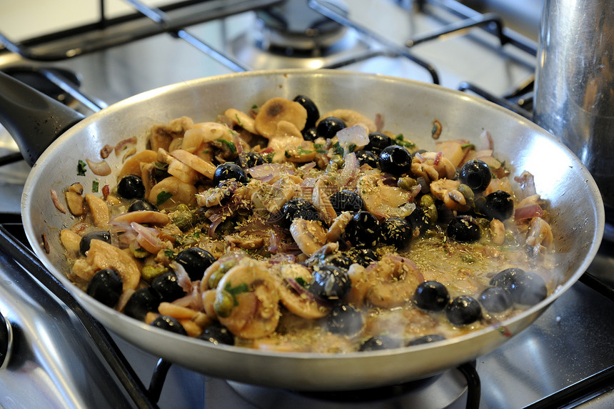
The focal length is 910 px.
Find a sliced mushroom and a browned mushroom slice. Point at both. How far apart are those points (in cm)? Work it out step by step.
Sliced mushroom: at (249, 300), depth ≈ 41.3 cm
Browned mushroom slice: at (108, 261), depth ≈ 45.9 cm
Offset in the image plane ≈ 7.5 cm
Depth offset = 45.9 − 41.3 = 4.6 cm
Distance = √(offset in the image plane² + depth offset²) = √(7.5² + 4.6²) = 8.8 cm
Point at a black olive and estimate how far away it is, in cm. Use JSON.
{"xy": [330, 283], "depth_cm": 42.2}
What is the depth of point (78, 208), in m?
0.50
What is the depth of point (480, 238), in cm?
49.7
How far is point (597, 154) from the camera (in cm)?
52.5
